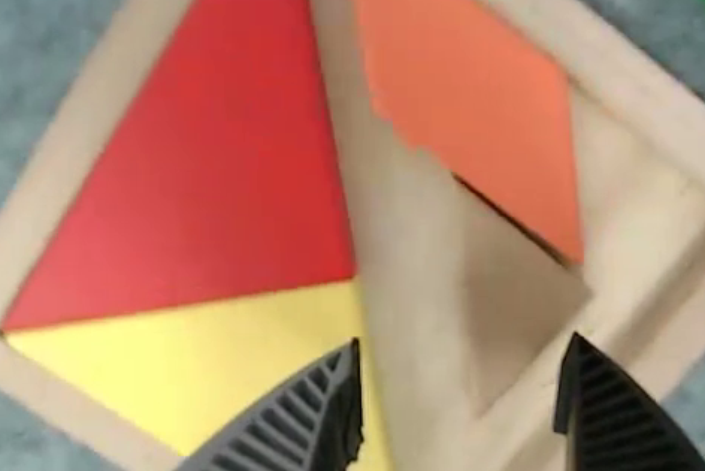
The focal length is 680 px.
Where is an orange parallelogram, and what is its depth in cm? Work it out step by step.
Pixel: (462, 102)
Opposite edges: (413, 144), (509, 26)
Span in pixels = √((509 − 413)² + (144 − 26)²) = 152 px
Physical span ≈ 2.6 cm
Distance from the camera = focal length × physical span ÷ span in pixels = 680 × 2.6 ÷ 152 = 11.6 cm
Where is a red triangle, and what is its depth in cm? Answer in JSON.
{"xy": [202, 192], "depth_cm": 12.4}
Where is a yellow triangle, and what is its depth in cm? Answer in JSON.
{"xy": [208, 371], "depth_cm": 13.0}
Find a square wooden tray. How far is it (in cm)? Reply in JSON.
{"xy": [687, 145], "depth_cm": 12.2}
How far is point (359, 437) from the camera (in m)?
0.11
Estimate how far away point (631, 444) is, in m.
0.10
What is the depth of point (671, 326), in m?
0.13
